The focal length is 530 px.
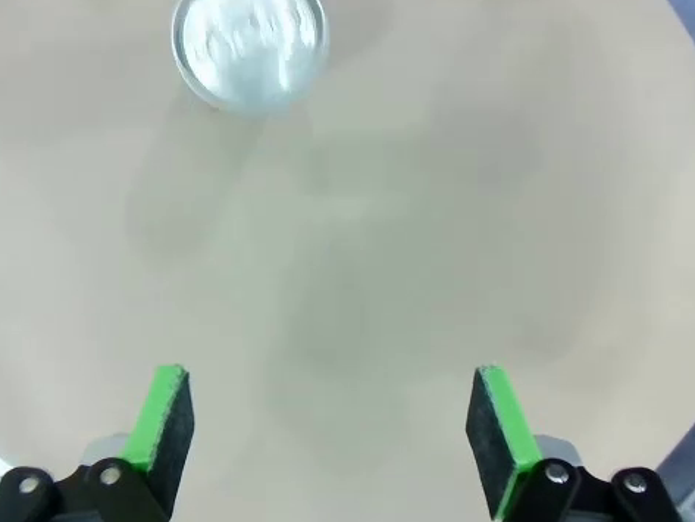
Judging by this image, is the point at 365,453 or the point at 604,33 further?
the point at 365,453

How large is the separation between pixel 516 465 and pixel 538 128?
0.899ft

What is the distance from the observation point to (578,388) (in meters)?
0.391

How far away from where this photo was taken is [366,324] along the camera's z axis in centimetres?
33.9

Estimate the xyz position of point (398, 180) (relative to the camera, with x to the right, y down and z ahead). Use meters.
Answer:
(0.031, -0.049, 0.317)

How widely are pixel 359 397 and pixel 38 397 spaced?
223 millimetres

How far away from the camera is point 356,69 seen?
295 mm

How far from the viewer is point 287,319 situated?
32.9 centimetres

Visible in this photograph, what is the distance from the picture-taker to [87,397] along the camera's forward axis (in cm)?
32.1

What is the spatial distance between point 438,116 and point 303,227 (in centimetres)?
10.5

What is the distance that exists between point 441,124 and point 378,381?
0.173 metres

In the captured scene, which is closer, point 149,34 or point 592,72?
point 149,34

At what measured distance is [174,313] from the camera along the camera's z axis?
0.315 meters

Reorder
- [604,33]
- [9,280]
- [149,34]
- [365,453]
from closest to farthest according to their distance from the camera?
[149,34]
[9,280]
[604,33]
[365,453]

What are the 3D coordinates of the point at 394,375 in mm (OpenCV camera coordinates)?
(32, 78, 354)

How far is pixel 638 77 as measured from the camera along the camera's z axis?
32.9cm

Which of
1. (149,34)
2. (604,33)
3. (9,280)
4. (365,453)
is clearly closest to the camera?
(149,34)

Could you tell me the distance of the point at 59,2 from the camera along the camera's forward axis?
253 mm

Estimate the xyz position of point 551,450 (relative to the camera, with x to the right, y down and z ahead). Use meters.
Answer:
(0.043, 0.040, 0.101)

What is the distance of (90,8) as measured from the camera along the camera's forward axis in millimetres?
257

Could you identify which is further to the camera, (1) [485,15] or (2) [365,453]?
(2) [365,453]

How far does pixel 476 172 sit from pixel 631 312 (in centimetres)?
18.1
